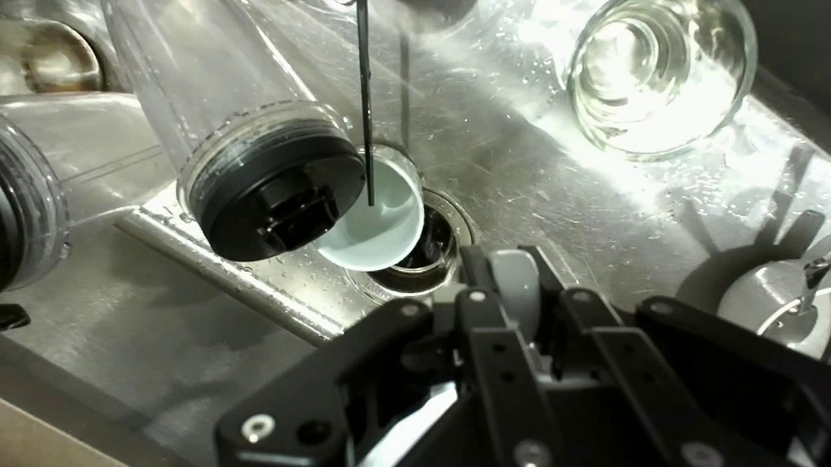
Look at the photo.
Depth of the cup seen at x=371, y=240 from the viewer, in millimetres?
381
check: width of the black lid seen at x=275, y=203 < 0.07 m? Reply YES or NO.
NO
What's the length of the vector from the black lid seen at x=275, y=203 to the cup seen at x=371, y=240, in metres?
0.154
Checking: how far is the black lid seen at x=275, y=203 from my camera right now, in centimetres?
23.1
